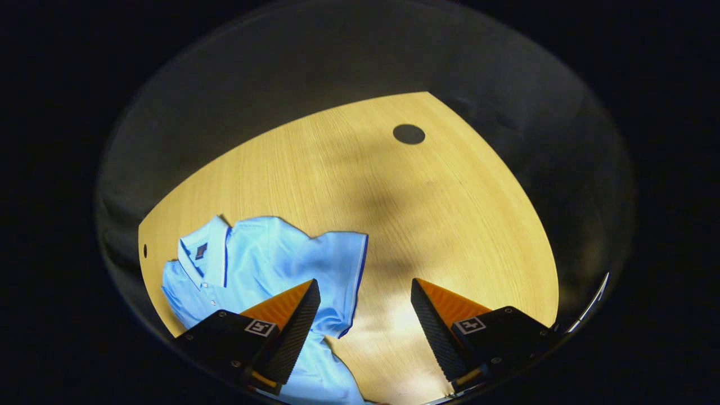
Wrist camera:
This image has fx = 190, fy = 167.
Which sits further from the lens, the surface at (x=452, y=102) or the surface at (x=410, y=275)?
the surface at (x=452, y=102)
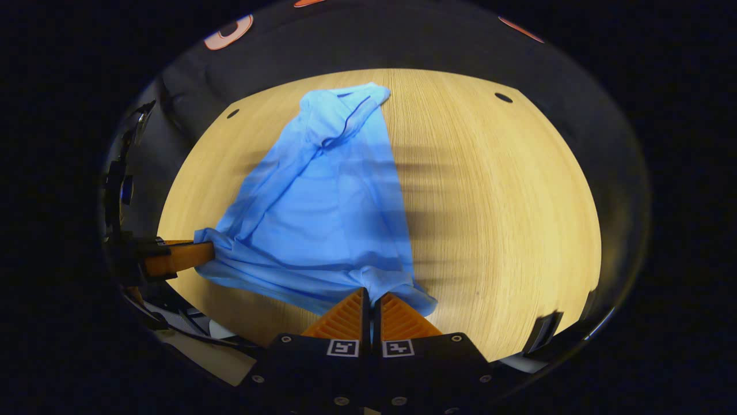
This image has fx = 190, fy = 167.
Which sits further from the lens, the surface at (x=364, y=88) or the surface at (x=435, y=310)?
the surface at (x=364, y=88)
